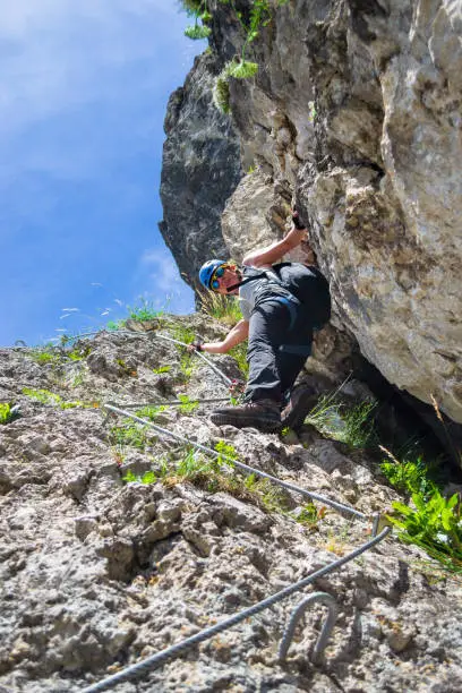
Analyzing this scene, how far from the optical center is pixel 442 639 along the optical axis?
2.63m

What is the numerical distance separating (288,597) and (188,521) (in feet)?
2.19

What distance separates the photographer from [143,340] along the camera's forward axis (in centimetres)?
715

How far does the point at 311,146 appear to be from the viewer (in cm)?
580

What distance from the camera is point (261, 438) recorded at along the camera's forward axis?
4605 millimetres

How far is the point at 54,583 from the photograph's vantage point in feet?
8.73

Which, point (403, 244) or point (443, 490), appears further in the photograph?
point (443, 490)

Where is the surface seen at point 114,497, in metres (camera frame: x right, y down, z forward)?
(-0.67, 0.88, 3.31)

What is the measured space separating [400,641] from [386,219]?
2.78 metres

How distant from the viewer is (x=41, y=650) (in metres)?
2.35

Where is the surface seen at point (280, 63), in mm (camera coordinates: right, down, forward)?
(534, -3062, 6184)

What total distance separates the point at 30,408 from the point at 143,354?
2292mm

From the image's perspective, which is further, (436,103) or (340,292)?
(340,292)

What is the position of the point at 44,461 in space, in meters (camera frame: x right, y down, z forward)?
(-1.26, 0.78, 3.85)

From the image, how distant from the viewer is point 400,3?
140 inches

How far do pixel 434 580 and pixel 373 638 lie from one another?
70 cm

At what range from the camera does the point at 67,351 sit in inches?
273

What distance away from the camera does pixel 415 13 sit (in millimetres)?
3307

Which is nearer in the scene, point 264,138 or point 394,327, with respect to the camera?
point 394,327

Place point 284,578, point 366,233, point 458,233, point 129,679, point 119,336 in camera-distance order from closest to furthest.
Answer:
point 129,679 → point 284,578 → point 458,233 → point 366,233 → point 119,336

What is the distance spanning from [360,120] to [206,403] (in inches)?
123

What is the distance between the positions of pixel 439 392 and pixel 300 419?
4.00 feet

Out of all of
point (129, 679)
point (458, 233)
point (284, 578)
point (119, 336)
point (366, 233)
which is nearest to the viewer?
point (129, 679)
